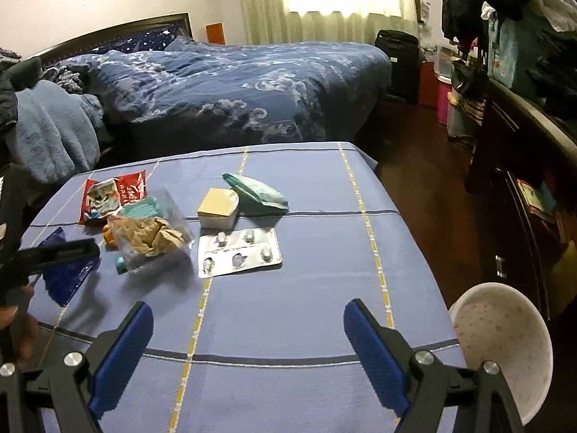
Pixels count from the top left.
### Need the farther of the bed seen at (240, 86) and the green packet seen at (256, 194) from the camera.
It would be the bed.

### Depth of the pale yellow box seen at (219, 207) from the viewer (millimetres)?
Estimated at 286 mm.

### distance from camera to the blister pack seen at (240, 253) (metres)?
Somewhere near 0.260 m.

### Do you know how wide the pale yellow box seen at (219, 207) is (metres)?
Maybe 0.045 m.

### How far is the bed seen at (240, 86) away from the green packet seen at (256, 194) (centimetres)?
I'd say 40.5 cm.

